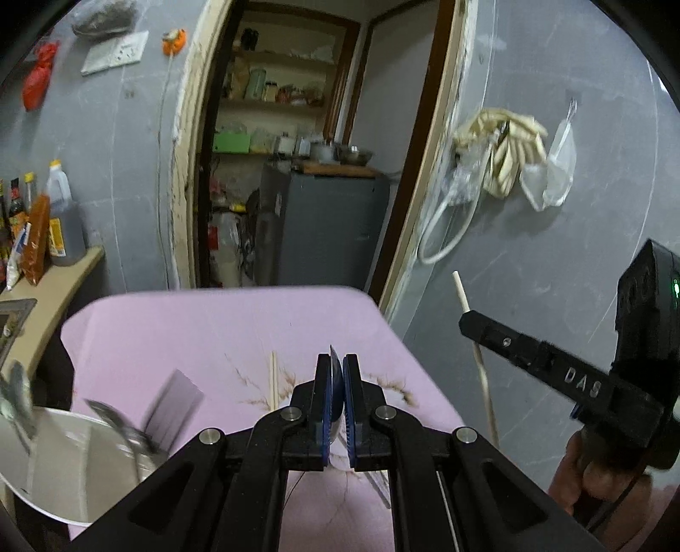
Which is the more distant of the point at (x=443, y=322) and the point at (x=311, y=314)? Answer: the point at (x=443, y=322)
Tell me the distance from the viewpoint to the point at (x=231, y=255). Measure in cm. Answer: around 151.3 centimeters
Where along the depth axis is the point at (x=318, y=439), counting from the camera in cm? Answer: around 7.0 centimeters
please estimate depth for the point at (x=270, y=81)
Measure in cm. Answer: around 133.6 centimeters
Between the point at (x=287, y=94) and the point at (x=504, y=126), which is further from where the shot was taken? Answer: the point at (x=287, y=94)
